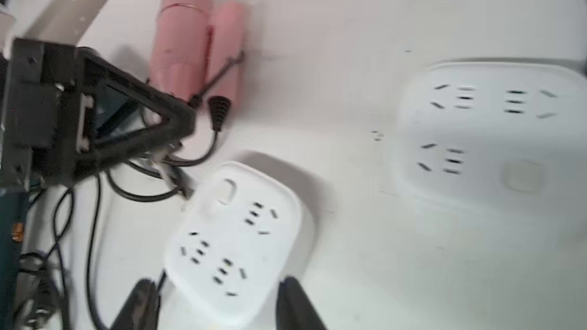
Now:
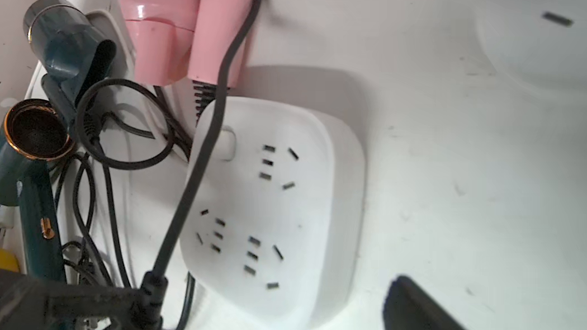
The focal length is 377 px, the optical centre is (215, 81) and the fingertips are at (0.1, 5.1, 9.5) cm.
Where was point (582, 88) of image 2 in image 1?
[428, 201]
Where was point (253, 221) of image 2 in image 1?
[231, 249]
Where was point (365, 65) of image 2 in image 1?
[322, 170]
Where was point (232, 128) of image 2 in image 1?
[235, 183]
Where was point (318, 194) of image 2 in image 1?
[283, 242]
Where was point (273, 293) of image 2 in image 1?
[231, 299]
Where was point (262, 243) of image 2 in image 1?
[233, 265]
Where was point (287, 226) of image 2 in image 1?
[255, 257]
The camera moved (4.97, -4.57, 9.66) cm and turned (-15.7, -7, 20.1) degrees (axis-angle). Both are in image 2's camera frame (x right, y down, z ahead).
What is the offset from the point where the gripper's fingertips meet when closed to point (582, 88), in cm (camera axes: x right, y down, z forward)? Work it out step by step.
Match in image 1: (428, 201)
Lens distortion: small
Without the rotation = (428, 201) rotated by (15.7, 7, -20.1) degrees = (500, 9)
Disparity in x = 500 - 582 = -82 px
Pixels from centre = 500 - 215 = 285 px
Depth = (focal length · move right - pixels from centre · move ahead) / disparity = (377 · 4.97 - 285 · 9.66) / (-82) = (1873.69 - 2753.1) / (-82) = -879.41 / (-82) = 10.7 cm
Right of the camera = (x - centre x) · depth / focal length = (582 - 215) · 10.7 / 377 = 10.4 cm
Down from the camera = (y - centre y) · depth / focal length = (88 - 81) · 10.7 / 377 = 0.2 cm
From the fingertips = (right, down, depth) - fingertips = (10.4, 0.2, 10.7) - (0.1, 5.1, 9.5) = (10.3, -4.9, 1.2) cm
Would the fingertips close on that exact spot? no
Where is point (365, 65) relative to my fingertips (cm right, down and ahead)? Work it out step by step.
Match in image 1: (322, 170)
Lens distortion: small, but non-square pixels can throw off triangulation
Estimated depth ≈ 18.8 cm
Right of the camera = (x - centre x) · depth / focal length = (365 - 215) · 18.8 / 377 = 7.5 cm
Down from the camera = (y - centre y) · depth / focal length = (65 - 81) · 18.8 / 377 = -0.8 cm
From the fingertips = (right, down, depth) - fingertips = (7.5, -0.8, 18.8) - (0.1, 5.1, 9.5) = (7.4, -5.9, 9.3) cm
Would the fingertips close on that exact spot? no
